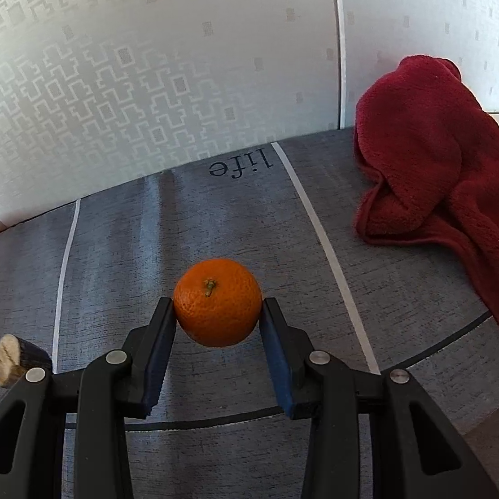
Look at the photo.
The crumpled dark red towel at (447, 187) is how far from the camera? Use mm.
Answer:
Roughly 137 millimetres
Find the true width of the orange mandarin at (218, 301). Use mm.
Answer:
Roughly 36 millimetres
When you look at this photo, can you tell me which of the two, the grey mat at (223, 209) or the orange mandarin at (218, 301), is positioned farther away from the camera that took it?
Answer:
The grey mat
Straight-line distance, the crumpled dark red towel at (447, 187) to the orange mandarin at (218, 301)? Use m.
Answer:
Roughly 0.170 metres
